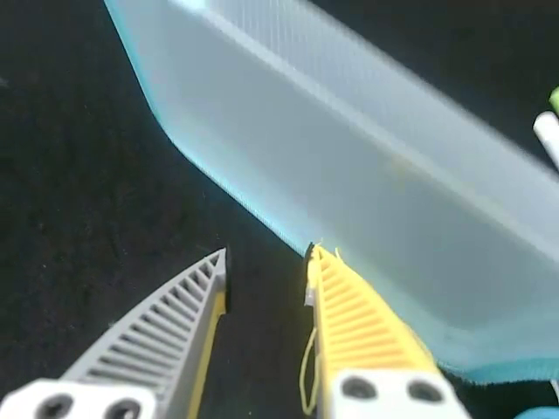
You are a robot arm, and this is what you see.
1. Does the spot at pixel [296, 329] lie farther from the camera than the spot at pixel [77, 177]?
no
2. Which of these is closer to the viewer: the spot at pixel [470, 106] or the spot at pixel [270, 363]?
It looks like the spot at pixel [270, 363] is nearer.
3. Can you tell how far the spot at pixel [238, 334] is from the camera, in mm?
204 mm.
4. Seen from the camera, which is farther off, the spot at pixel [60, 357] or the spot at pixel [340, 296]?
The spot at pixel [60, 357] is farther.
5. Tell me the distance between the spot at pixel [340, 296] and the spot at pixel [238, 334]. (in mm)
The distance is about 108 mm.
